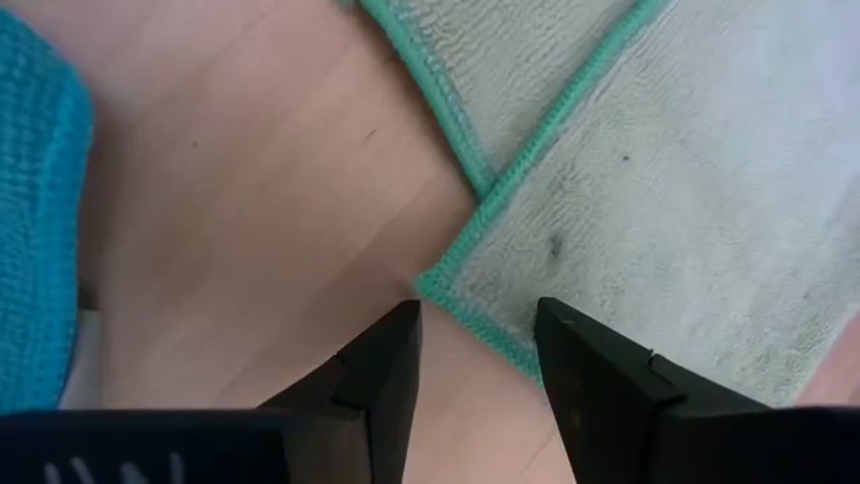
Is moving the gripper left a move toward the teal towel at [46, 112]?
Yes.
Horizontal direction for moving the cloth at [673, 221] to the teal towel at [46, 112]? (left/right)
Left.
Which direction on screen, down or up, brings the cloth at [673, 221] to the teal towel at [46, 112]?
Up.
Imagine the robot picked up the teal towel at [46, 112] and placed it at the cloth at [673, 221]. Would it have moved the object closer to the camera or farther from the camera?
Farther.
